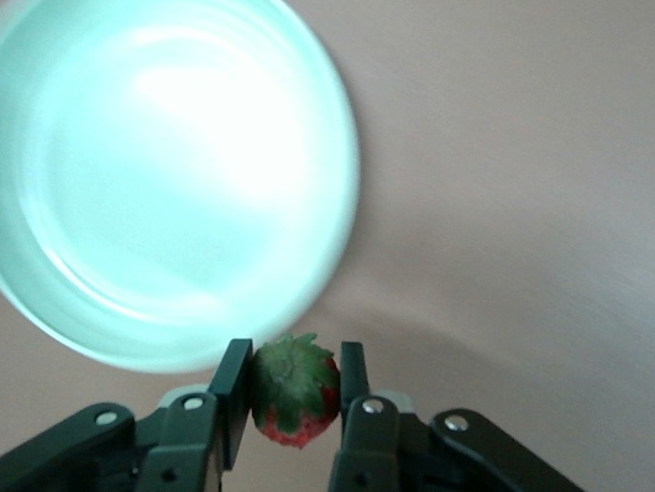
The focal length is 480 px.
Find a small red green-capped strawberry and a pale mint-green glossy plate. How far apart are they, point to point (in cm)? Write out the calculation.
Small red green-capped strawberry: pixel (293, 391), depth ≈ 14.1 cm
Pale mint-green glossy plate: pixel (111, 139), depth ≈ 24.9 cm
Offset in the image plane ≈ 13.6 cm
Depth offset = 24.9 - 14.1 = 10.8 cm
Distance = √(offset in the image plane² + depth offset²) = √(13.6² + 10.8²) = 17.4 cm
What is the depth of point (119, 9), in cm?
23.9
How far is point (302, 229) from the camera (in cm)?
23.1
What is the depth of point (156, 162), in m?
0.247
